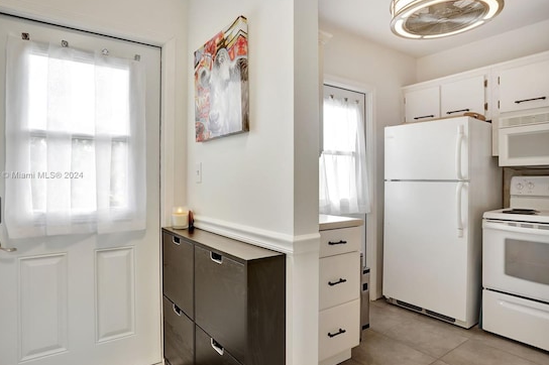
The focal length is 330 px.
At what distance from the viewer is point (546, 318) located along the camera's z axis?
240 cm

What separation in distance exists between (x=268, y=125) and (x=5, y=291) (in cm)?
170

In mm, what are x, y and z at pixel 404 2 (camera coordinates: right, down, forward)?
(679, -944, 1705)

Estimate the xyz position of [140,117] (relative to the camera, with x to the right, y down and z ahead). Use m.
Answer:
(-0.87, -0.42, 2.14)

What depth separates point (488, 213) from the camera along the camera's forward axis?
9.09ft

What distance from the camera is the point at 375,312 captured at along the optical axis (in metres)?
3.16

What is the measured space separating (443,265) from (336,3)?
2.40 meters

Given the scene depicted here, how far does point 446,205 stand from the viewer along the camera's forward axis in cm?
287

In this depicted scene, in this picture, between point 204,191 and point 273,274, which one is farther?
point 204,191

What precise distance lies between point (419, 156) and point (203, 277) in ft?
7.58

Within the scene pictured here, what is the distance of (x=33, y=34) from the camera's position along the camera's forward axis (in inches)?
73.4

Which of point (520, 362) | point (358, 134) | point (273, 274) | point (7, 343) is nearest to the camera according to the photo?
point (273, 274)

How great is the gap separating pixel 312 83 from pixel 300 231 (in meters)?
0.65

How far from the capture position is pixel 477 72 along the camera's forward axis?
3.08m

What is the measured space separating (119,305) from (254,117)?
1.51 meters

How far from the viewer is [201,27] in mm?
2122

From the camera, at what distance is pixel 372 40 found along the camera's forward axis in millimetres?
3367

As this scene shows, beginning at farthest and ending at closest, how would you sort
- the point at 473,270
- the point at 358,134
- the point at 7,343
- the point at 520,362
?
the point at 358,134 → the point at 473,270 → the point at 520,362 → the point at 7,343

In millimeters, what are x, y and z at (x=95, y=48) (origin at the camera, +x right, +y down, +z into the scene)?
(-1104, -826, 2026)

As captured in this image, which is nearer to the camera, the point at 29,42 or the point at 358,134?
the point at 29,42

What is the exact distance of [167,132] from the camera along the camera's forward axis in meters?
2.24

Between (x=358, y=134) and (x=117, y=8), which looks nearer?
(x=117, y=8)

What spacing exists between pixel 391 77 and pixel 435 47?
1.80 feet
